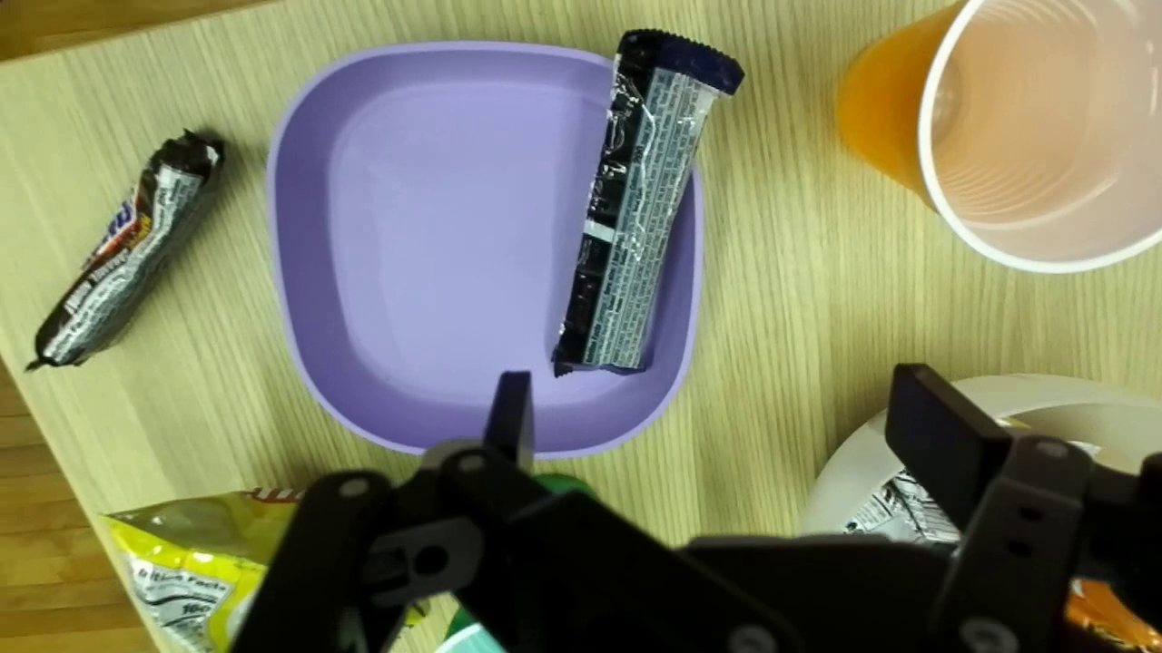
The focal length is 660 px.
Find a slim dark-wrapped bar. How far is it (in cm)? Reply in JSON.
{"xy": [675, 73], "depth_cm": 24.0}
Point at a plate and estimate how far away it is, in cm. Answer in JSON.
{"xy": [441, 134], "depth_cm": 29.5}
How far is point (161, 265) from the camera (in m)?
0.299
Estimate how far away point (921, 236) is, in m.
0.311
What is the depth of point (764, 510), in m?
0.360
